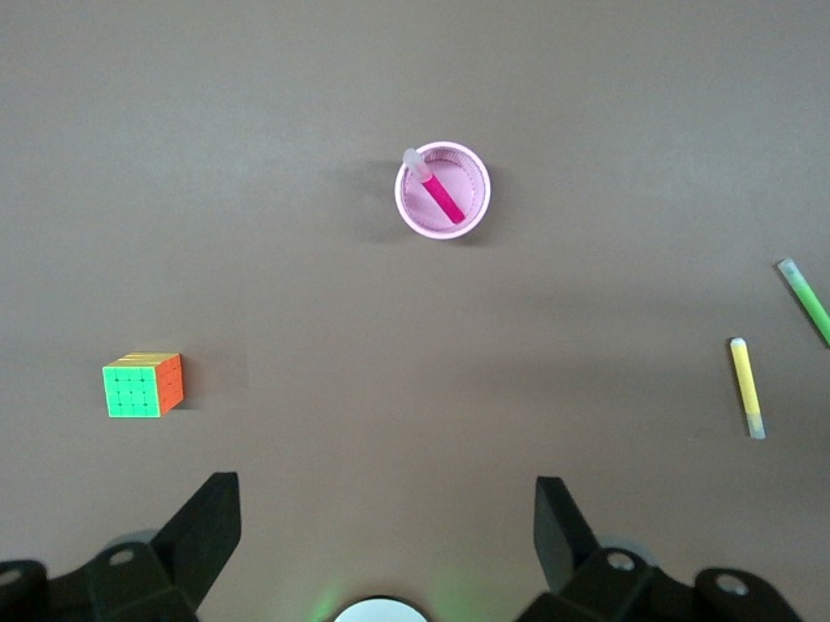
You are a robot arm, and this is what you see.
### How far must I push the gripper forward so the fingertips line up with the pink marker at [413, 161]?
0.306 m

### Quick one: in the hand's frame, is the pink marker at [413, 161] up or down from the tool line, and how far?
Up: 0.176 m

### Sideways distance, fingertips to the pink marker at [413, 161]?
Right: 0.005 m

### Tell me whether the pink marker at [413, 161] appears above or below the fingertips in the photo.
Above

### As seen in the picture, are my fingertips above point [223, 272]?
No

